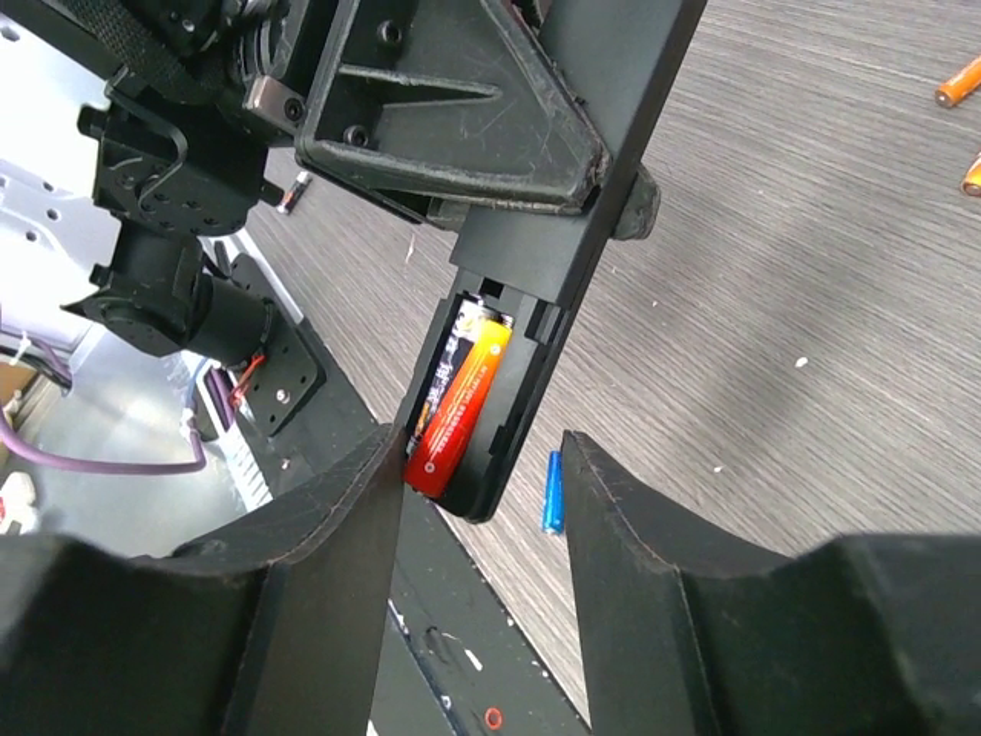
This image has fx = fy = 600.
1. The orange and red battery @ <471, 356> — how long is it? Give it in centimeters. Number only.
4.5
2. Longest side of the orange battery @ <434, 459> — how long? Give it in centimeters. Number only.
4.2
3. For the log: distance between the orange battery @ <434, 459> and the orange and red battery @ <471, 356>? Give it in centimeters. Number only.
2.5
